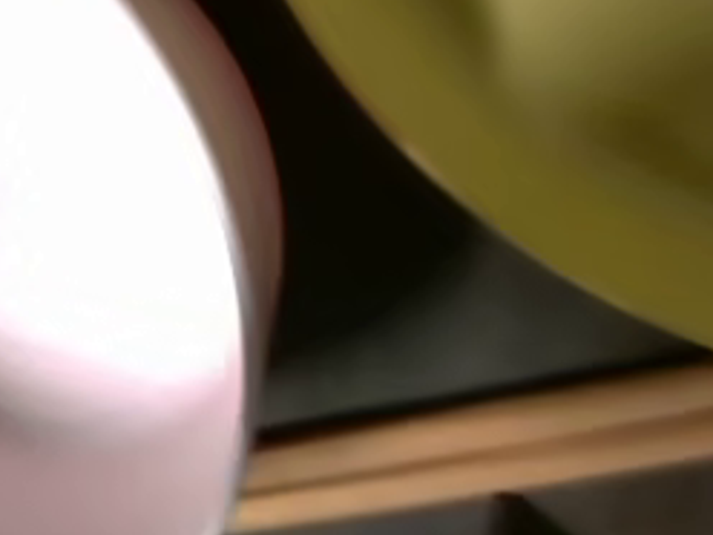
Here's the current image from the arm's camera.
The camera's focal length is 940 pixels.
Q1. Estimate depth: the spot at pixel (79, 510).
(A) 151mm
(B) 80mm
(C) 42mm
(D) 285mm
A1. (A) 151mm

Q2. Depth of the spot at pixel (697, 375) from the viewer?
(A) 141mm
(B) 69mm
(C) 98mm
(D) 203mm
A2. (A) 141mm

Q3. Estimate the distance between the camera and the spot at pixel (639, 418).
(A) 145mm
(B) 297mm
A3. (A) 145mm

Q4. Do you think the spot at pixel (622, 248) or the spot at pixel (102, 496) is closer to the camera?
(A) the spot at pixel (622, 248)
(B) the spot at pixel (102, 496)
A4. (A) the spot at pixel (622, 248)

Q5. Give me the direct distance from the spot at pixel (622, 248) to the spot at pixel (102, 496).
(A) 89mm
(B) 41mm
A5. (A) 89mm

